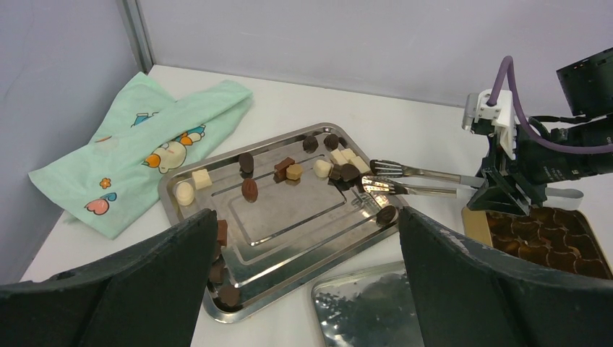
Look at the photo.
What side-to-side motion aligns the claw with the green cloth at 100,181 in mm? Positive means right.
-300

Tell me whether the jaws would still fall short of the metal tray at 307,225 once pushed 70 mm along their axis.
Yes

Forward gap along the approach axis between gripper tips and the green cloth at 100,181 in mm?
198

